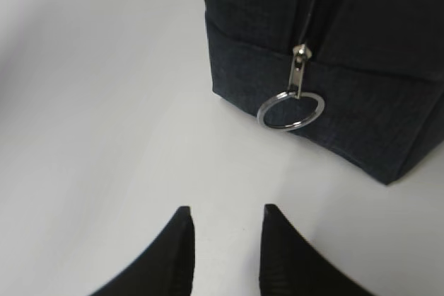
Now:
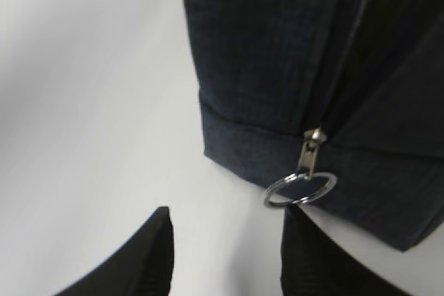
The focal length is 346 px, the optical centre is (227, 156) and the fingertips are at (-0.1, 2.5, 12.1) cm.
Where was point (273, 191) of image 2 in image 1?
[267, 113]
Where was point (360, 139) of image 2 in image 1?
[339, 54]
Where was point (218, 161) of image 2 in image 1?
[224, 93]
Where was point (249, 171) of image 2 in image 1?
[250, 101]
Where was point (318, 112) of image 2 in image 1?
[303, 26]
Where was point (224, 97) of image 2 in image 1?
[225, 11]
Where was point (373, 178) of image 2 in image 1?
[354, 99]
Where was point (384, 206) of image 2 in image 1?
[366, 133]
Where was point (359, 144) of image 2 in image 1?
[339, 60]
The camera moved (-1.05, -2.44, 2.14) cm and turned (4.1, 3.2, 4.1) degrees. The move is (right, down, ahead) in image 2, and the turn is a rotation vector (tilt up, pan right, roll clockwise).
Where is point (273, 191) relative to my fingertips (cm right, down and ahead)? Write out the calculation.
In image 1: (267, 113)
Lens distortion: small
Corrected for the turn = (267, 113) rotated by (-4.1, -3.2, -4.1) degrees = (245, 136)
Disparity in y = 136 - 191 = -55 px
Pixels from centre = 136 - 156 = -20 px
Depth = (focal length * move down - pixels from centre * move ahead) / disparity = (346 * (-2.44) - (-20) * 2.14) / (-55) = (-844.24 - (-42.8)) / (-55) = -801.44 / (-55) = 14.6 cm
Right of the camera = (x - centre x) * depth / focal length = (273 - 227) * 14.6 / 346 = 1.9 cm
Down from the camera = (y - centre y) * depth / focal length = (191 - 156) * 14.6 / 346 = 1.5 cm
From the fingertips = (right, down, depth) - fingertips = (1.9, 1.5, 14.6) - (-0.1, 2.5, 12.1) = (2.0, -1.0, 2.5) cm
Between the fingers? no
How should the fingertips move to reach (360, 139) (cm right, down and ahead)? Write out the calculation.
In image 1: (339, 54)
Lens distortion: small
Corrected for the turn = (339, 54) rotated by (-4.1, -3.2, -4.1) degrees = (310, 75)
Disparity in y = 75 - 139 = -64 px
Pixels from centre = 75 - 156 = -81 px
Depth = (focal length * move down - pixels from centre * move ahead) / disparity = (346 * (-2.44) - (-81) * 2.14) / (-64) = (-844.24 - (-173.34)) / (-64) = -670.9 / (-64) = 10.5 cm
Right of the camera = (x - centre x) * depth / focal length = (360 - 227) * 10.5 / 346 = 4.0 cm
Down from the camera = (y - centre y) * depth / focal length = (139 - 156) * 10.5 / 346 = -0.5 cm
From the fingertips = (right, down, depth) - fingertips = (4.0, -0.5, 10.5) - (-0.1, 2.5, 12.1) = (4.1, -3.0, -1.6) cm
Between the fingers? no
